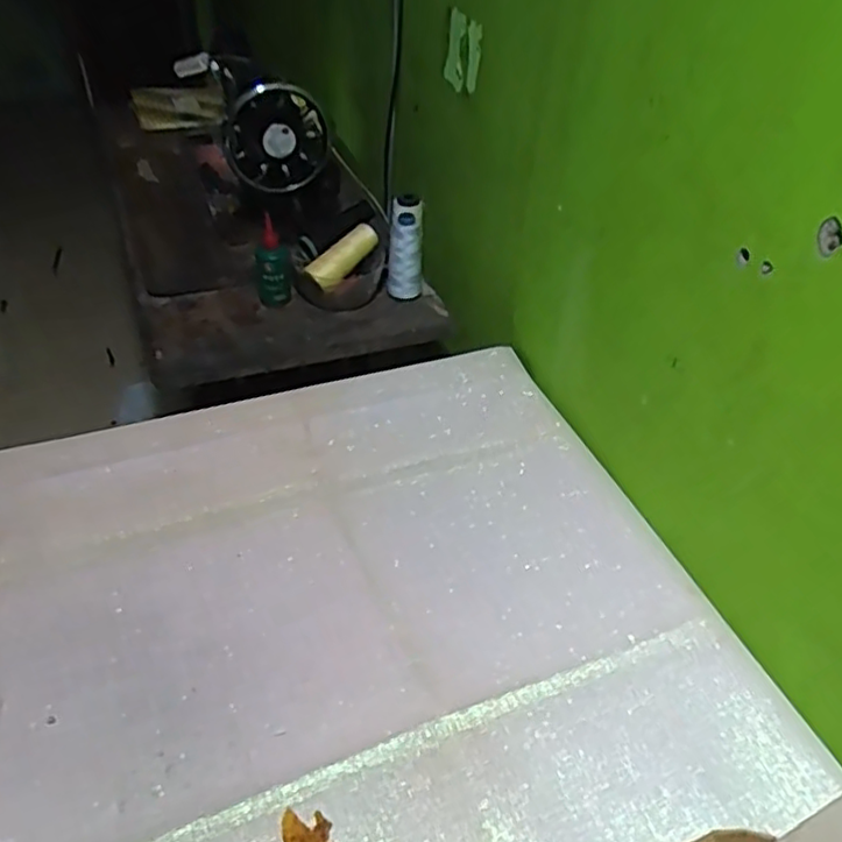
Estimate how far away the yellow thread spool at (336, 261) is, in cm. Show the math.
Edges: (314, 282), (377, 233)
Real size ≈ 10.5 cm
Size in pixels = sqrt((377 - 314)^2 + (282 - 233)^2) = 80 px
Focal length ≈ 740 px
Depth = focal length * real size / size in pixels = 740 * 10.5 / 80 = 97.1 cm
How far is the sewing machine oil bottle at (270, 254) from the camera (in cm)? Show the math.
Edges: (266, 212), (271, 307)
Real size ≈ 12.2 cm
Size in pixels = sqrt((271 - 266)^2 + (307 - 212)^2) = 95 px
Depth = focal length * real size / size in pixels = 740 * 12.2 / 95 = 95.0 cm
